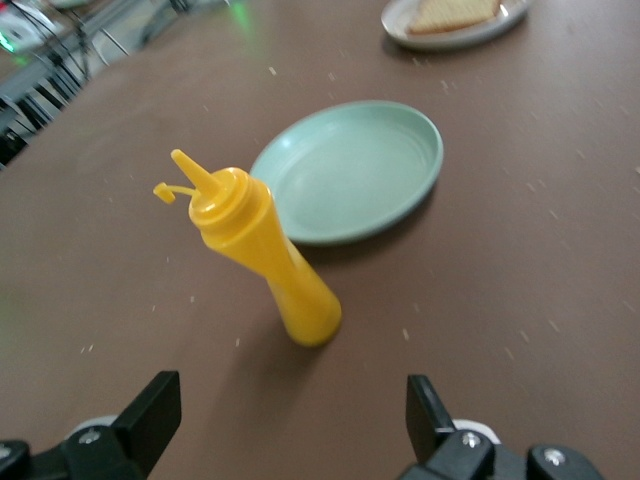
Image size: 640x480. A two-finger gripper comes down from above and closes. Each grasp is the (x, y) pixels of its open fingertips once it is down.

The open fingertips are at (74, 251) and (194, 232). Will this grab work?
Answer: No

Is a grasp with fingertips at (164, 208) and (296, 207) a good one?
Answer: Yes

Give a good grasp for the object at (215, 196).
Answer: [[161, 217], [298, 196]]

